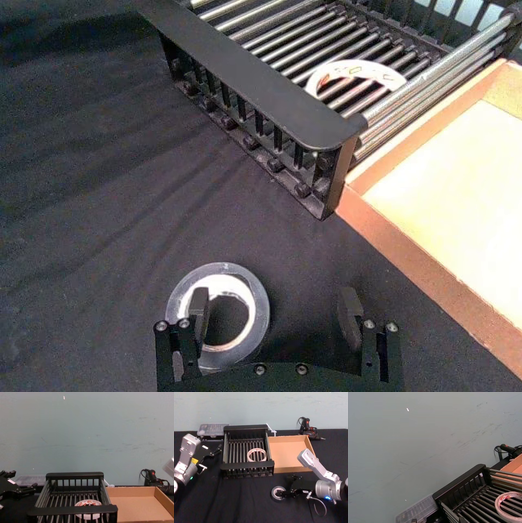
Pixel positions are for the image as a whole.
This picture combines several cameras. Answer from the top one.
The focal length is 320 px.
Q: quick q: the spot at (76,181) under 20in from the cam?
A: yes
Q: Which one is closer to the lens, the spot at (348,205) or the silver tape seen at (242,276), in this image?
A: silver tape seen at (242,276)
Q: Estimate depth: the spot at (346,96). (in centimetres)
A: 29.3
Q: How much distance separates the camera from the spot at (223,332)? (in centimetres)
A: 19.8
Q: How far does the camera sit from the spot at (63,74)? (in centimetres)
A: 35.6
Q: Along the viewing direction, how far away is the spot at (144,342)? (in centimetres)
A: 19.7
